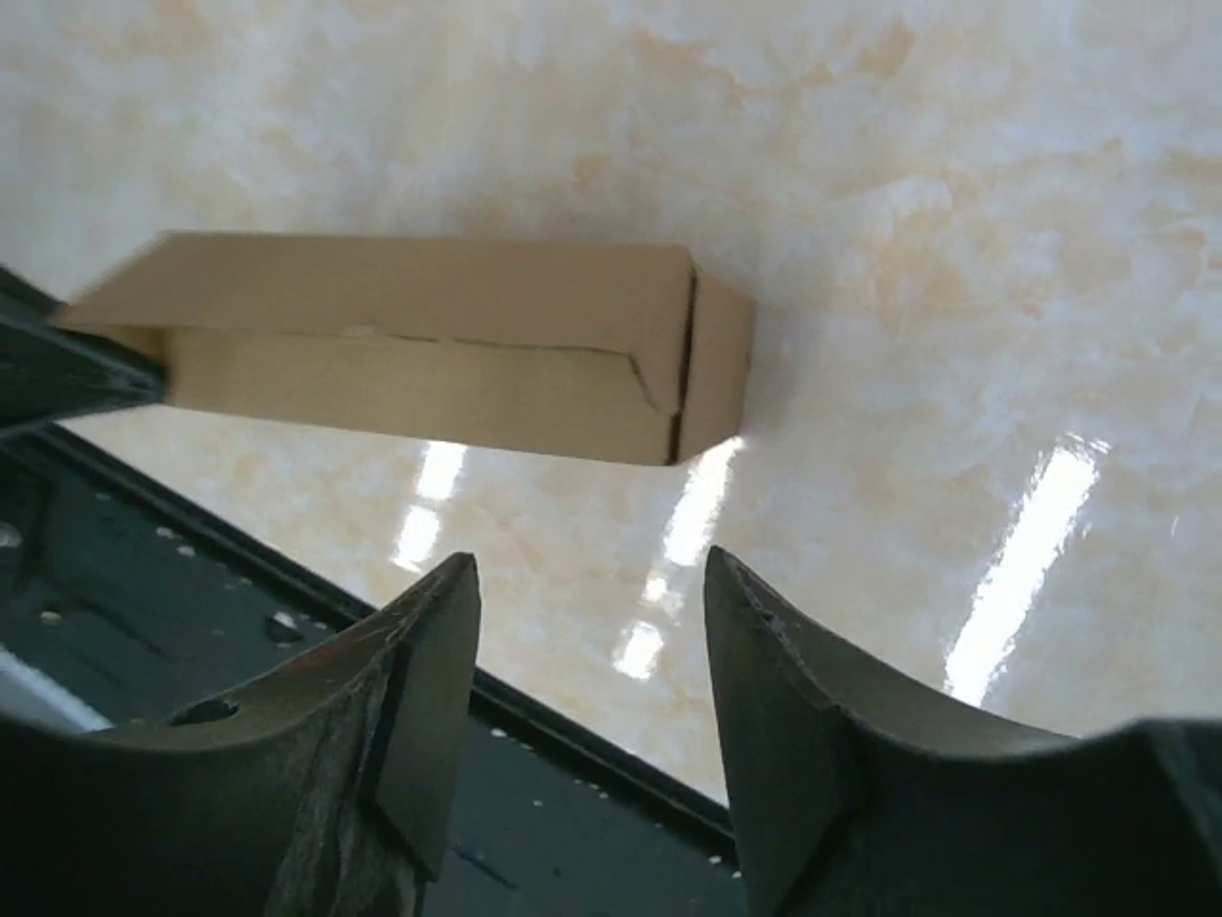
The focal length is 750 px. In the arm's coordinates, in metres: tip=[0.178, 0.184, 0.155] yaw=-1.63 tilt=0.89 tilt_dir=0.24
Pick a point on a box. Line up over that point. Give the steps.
Box: at (566, 323)
Spot straight below the gripper: (726, 507)
Error right in the image ≈ -0.015 m
Error up in the image ≈ 0.051 m
Image right, in the arm's axes = (cos(yaw), sin(yaw)) = (cos(-1.63), sin(-1.63)) = (-0.059, -0.998)
Image up, in the arm's axes = (-sin(yaw), cos(yaw)) = (0.998, -0.059)
Move = error right × image right + error up × image up = -0.015 × (-0.059, -0.998) + 0.051 × (0.998, -0.059) = (0.052, 0.012) m
Target = tip + move = (0.178, 0.184) + (0.052, 0.012) = (0.230, 0.196) m
Distance to move = √(0.052² + 0.012²) = 0.053 m
Lined up before moving (within 0.02 m)? 0.053 ≥ 0.02, so no
